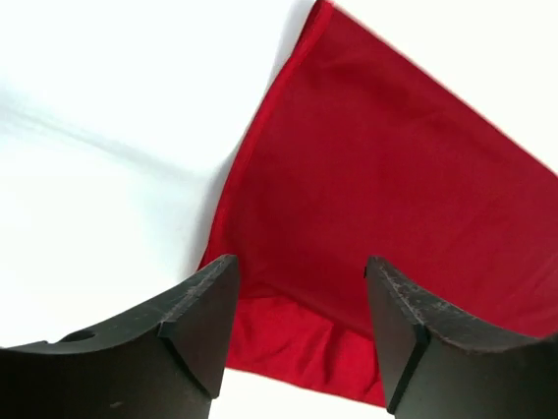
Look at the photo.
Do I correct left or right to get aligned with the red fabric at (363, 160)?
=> right
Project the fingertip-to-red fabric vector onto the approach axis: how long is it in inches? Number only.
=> 4.7
